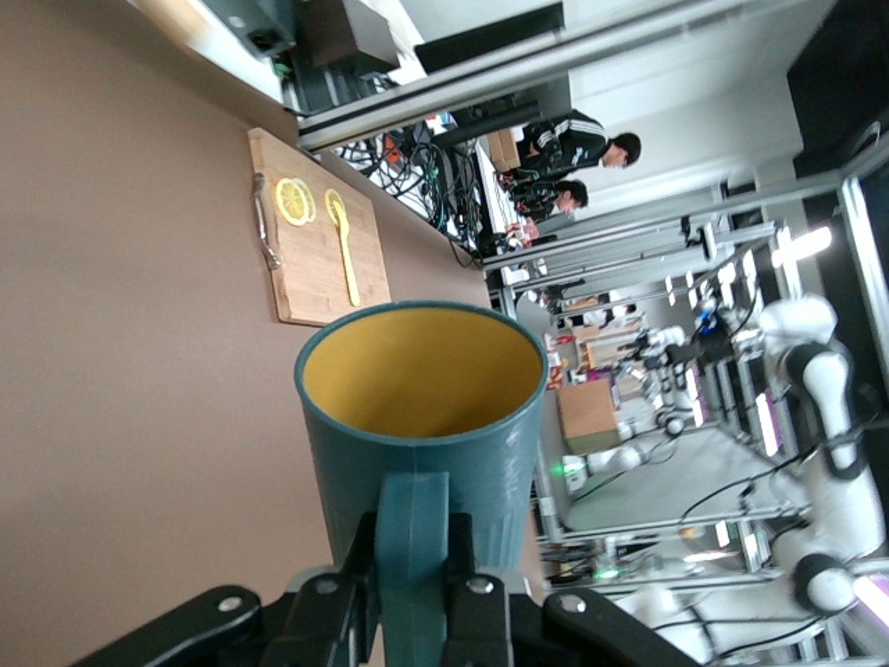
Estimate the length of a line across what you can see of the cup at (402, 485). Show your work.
Physical span ≈ 6.6 cm
Edge pixels: (322, 502), (535, 458)
Span in the image = √((535 − 322)² + (502 − 458)²) = 217 px
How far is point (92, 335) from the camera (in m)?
0.392
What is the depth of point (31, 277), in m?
0.357
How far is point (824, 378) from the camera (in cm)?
91.5
